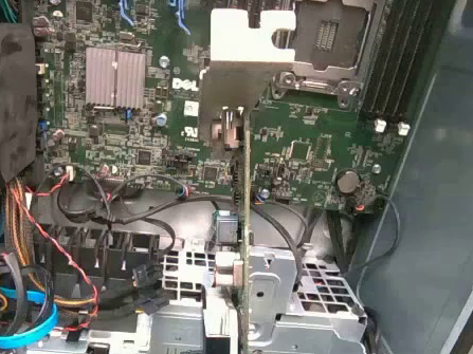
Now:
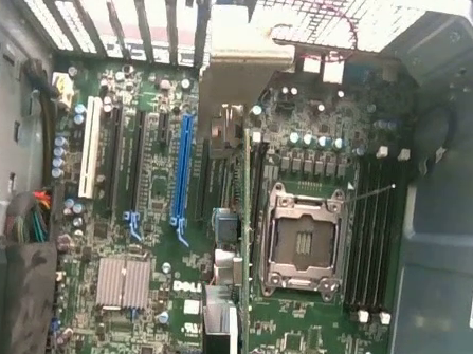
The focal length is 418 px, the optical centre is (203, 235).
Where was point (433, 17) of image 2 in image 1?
out of view
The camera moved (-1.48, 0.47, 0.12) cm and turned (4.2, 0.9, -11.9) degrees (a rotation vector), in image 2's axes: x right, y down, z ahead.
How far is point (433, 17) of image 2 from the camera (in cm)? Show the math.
Match in image 1: out of view, so can't triangulate
Depth: about 26.5 cm
